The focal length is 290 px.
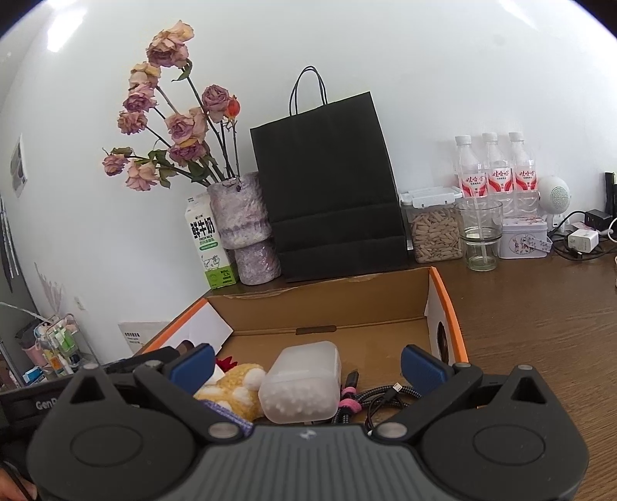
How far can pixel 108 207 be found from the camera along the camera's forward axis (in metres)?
0.846

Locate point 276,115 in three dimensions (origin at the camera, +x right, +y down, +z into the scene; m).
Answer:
(-0.074, -0.363, 0.566)

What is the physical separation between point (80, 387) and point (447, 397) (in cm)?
10.7

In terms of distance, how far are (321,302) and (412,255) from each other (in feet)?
0.870

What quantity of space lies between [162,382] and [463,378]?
91 millimetres

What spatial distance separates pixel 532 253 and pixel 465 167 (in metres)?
0.206

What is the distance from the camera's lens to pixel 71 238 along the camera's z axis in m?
1.008

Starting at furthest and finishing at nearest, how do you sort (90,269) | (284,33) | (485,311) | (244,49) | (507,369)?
(90,269) → (244,49) → (284,33) → (485,311) → (507,369)

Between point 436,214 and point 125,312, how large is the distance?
121.3cm

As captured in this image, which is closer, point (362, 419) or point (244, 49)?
point (362, 419)

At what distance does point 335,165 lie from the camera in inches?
18.99

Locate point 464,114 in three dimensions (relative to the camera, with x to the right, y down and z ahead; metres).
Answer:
(0.314, -0.332, 0.451)

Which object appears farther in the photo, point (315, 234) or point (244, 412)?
point (315, 234)

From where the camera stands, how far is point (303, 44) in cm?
47.9

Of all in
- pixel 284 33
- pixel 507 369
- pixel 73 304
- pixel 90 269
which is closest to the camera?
pixel 507 369

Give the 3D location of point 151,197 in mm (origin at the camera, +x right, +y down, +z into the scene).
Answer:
(-488, -249, 766)

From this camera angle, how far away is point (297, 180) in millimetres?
517

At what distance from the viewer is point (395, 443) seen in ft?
0.172

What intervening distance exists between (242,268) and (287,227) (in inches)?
6.07

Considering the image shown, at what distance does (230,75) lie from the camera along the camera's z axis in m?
0.550

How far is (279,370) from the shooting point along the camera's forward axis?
0.244 meters

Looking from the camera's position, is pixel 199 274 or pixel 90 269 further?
pixel 90 269

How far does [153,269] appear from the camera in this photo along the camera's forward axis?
0.885 metres
